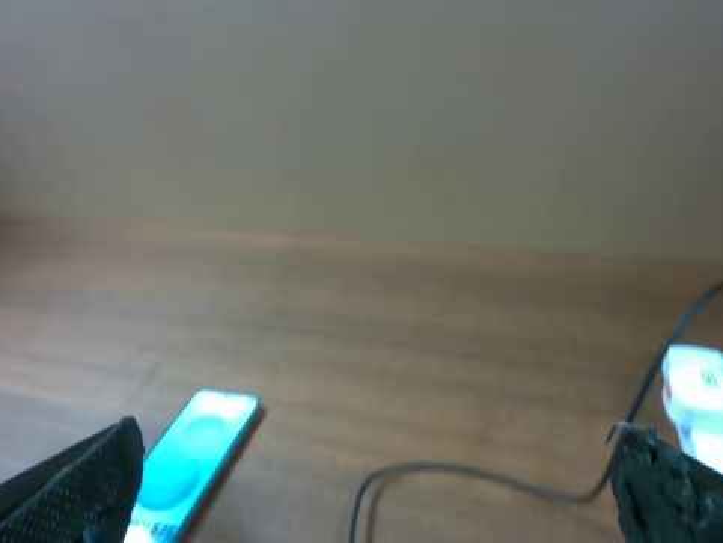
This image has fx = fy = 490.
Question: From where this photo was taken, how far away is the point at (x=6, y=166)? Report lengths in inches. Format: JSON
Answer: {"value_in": 35.0}

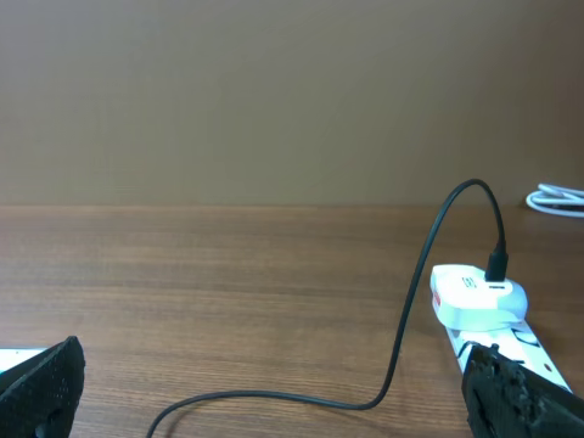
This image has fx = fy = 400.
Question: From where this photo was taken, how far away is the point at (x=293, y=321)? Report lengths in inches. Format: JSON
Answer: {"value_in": 15.4}

